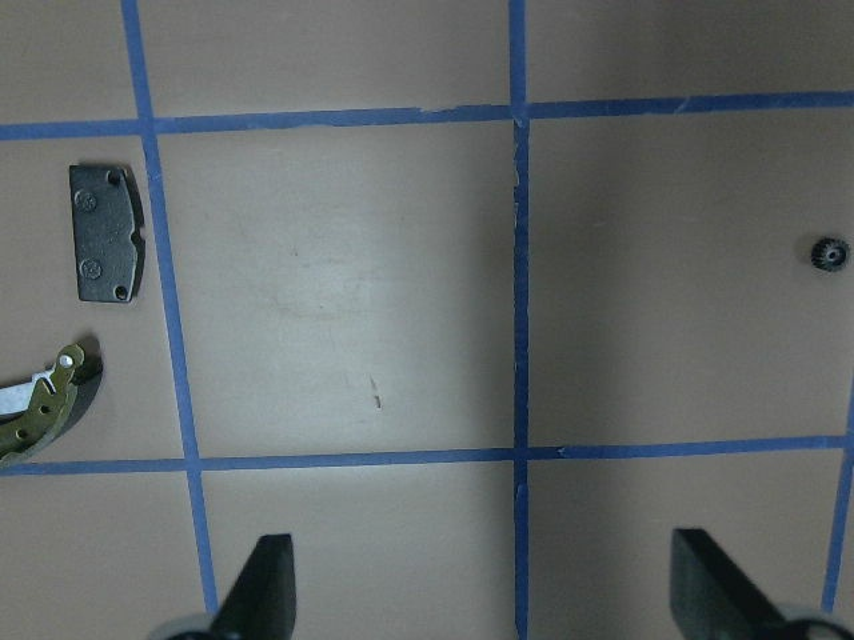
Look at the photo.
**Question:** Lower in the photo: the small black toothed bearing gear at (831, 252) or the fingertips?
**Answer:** the fingertips

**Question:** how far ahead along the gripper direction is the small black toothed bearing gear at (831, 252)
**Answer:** 26.5cm

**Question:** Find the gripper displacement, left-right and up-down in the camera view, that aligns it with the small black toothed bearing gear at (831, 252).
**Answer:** 25.4cm to the right, 7.5cm up

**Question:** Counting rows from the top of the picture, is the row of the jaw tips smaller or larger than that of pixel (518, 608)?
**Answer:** smaller

